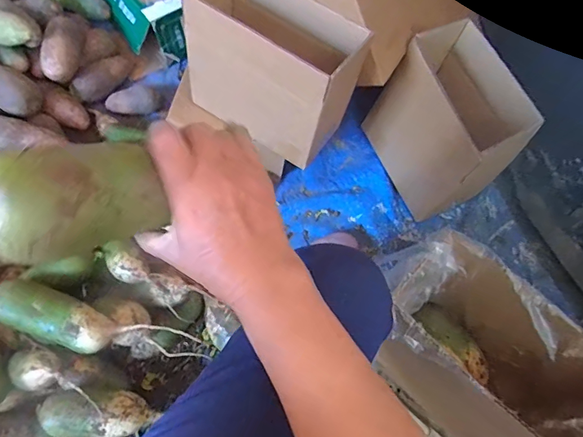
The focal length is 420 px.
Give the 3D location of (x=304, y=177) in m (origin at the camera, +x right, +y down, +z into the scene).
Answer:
(0.028, -0.087, 0.888)

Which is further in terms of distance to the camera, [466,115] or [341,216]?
[341,216]

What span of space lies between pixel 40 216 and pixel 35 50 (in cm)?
83.6

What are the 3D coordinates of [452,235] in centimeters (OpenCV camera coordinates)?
(19.2, 2.0, 50.5)

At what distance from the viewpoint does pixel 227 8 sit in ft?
2.35

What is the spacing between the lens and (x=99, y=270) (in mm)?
743

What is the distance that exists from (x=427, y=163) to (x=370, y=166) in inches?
6.23

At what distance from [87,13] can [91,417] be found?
0.86 m

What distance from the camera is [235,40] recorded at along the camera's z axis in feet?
2.09

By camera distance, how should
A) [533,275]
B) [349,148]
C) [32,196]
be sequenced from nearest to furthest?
[32,196] → [533,275] → [349,148]

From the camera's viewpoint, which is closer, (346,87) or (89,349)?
(89,349)

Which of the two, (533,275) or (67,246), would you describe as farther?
(533,275)

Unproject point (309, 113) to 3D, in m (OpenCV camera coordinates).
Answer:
(0.028, -0.162, 0.650)

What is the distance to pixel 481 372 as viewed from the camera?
58.3cm

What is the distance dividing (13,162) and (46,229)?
0.04m

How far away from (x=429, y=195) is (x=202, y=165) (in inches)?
23.08

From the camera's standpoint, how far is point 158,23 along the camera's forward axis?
2.978 feet

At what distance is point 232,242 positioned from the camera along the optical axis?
0.900 ft

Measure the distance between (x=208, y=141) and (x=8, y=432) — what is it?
61.2cm

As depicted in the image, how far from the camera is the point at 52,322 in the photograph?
24.93 inches

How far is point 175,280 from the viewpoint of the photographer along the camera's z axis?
2.295 ft

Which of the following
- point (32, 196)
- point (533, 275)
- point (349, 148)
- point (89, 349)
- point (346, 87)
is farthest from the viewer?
point (349, 148)

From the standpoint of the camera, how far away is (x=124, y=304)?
69.5cm
